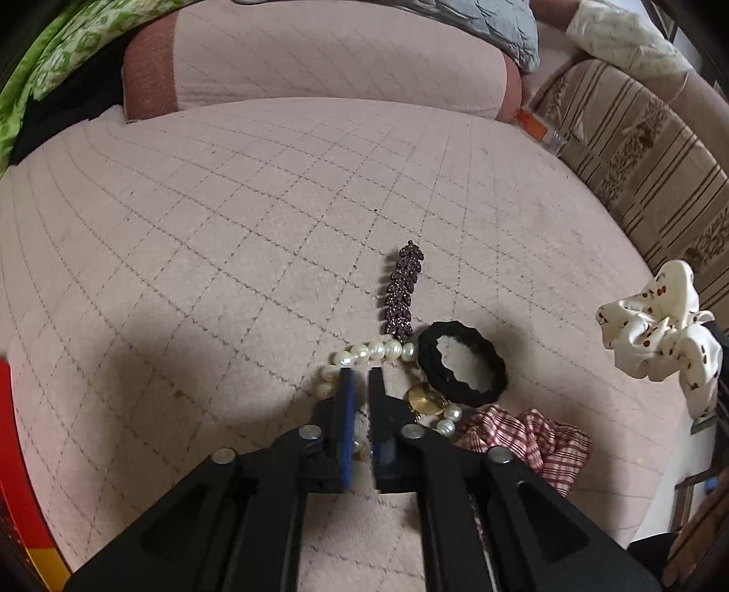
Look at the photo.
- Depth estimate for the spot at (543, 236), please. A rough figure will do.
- That's 25cm.
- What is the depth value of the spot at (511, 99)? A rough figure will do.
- 44cm from the camera.
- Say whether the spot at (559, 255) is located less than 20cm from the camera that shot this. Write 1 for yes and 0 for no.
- 0
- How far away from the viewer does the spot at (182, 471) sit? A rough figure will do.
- 9cm.
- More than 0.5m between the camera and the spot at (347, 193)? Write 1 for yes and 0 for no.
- 0
